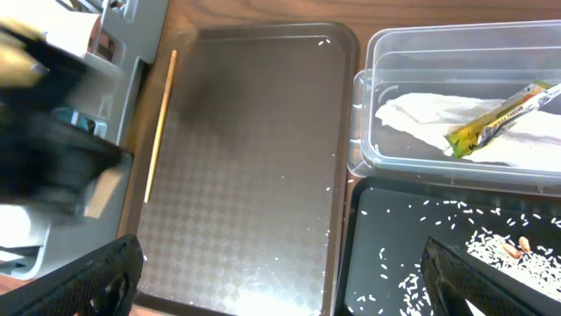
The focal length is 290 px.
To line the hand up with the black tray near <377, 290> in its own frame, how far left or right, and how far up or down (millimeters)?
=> Right 112 millimeters; down 200 millimeters
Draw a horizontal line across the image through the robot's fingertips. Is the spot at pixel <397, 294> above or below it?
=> Below
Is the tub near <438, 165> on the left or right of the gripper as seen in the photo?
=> Right
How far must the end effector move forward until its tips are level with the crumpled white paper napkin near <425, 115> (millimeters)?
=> 242 millimeters
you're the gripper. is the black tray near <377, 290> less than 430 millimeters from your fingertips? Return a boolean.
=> True
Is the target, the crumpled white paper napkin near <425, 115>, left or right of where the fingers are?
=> Right
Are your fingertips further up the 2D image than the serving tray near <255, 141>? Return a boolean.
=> False
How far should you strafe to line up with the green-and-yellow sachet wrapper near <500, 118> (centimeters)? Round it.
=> Right 22 centimeters
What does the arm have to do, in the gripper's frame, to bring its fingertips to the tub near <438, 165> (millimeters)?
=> Right 149 millimeters; down 46 millimeters; forward 166 millimeters
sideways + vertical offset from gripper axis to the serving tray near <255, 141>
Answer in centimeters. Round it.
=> Left 3 centimeters; down 7 centimeters
